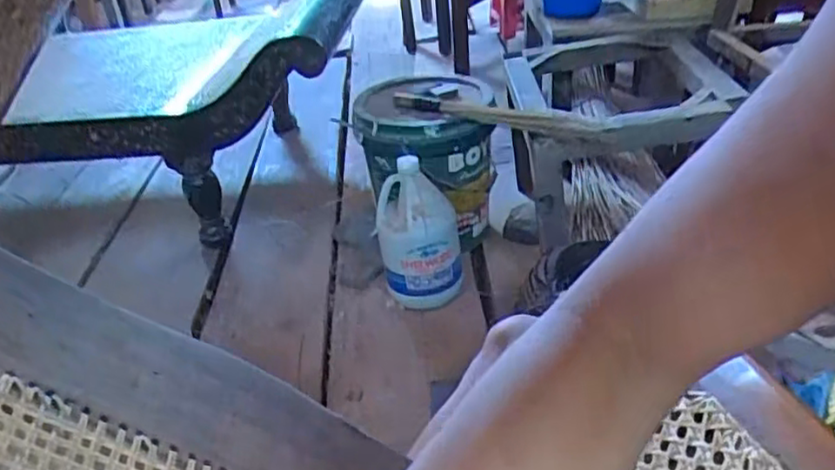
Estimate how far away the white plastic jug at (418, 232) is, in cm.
133.8
